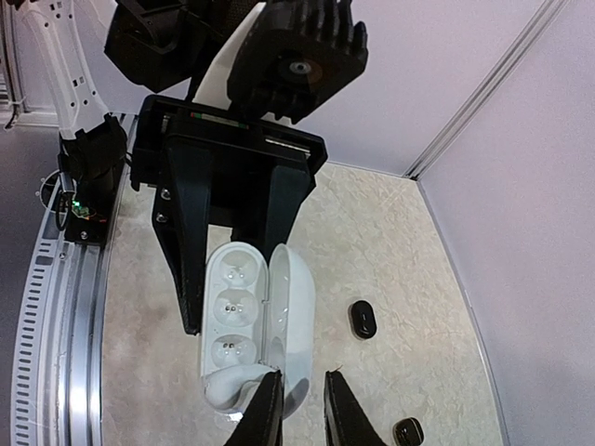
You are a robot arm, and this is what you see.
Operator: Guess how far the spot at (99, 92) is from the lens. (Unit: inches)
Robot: 20.5in
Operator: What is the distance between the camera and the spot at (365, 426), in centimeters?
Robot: 6.1cm
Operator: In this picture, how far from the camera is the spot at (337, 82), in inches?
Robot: 3.9in
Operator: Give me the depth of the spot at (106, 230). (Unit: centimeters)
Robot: 42.5cm
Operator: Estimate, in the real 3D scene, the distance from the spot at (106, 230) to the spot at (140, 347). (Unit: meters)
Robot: 0.186m
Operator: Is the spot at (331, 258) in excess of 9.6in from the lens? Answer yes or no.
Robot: yes
